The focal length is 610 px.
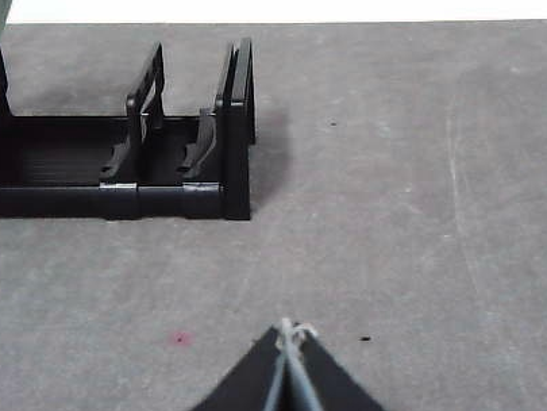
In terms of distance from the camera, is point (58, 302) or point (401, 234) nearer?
point (58, 302)

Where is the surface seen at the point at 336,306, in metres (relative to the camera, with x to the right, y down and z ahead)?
(0.032, 0.051, 0.308)

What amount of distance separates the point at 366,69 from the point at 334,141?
15.8cm

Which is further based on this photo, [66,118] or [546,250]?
[66,118]

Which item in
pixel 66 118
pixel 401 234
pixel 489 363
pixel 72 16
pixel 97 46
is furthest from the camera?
pixel 72 16

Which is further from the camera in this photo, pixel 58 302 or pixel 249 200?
pixel 249 200

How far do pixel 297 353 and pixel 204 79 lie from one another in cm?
49.1

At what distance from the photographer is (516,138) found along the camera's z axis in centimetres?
46.4

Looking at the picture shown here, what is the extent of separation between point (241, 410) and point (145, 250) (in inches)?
10.62

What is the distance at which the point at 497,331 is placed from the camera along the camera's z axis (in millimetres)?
290

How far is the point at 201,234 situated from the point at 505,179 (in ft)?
0.689

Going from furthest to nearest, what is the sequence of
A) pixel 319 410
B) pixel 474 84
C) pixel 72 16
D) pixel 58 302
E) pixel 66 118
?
pixel 72 16, pixel 474 84, pixel 66 118, pixel 58 302, pixel 319 410

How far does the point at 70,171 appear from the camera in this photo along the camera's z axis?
415 mm

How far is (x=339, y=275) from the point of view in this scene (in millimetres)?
329

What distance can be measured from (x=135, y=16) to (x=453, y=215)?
1.581ft

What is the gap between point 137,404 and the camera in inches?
10.13

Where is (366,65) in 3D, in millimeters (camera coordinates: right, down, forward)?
(92, -137, 599)

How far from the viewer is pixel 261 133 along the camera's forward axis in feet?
1.569

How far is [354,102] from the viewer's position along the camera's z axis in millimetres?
526

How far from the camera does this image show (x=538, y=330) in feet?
0.953

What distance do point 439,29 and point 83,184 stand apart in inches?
18.87

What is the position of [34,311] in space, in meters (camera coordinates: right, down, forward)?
(-0.119, 0.053, 0.307)

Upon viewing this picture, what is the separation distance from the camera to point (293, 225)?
37.1 centimetres
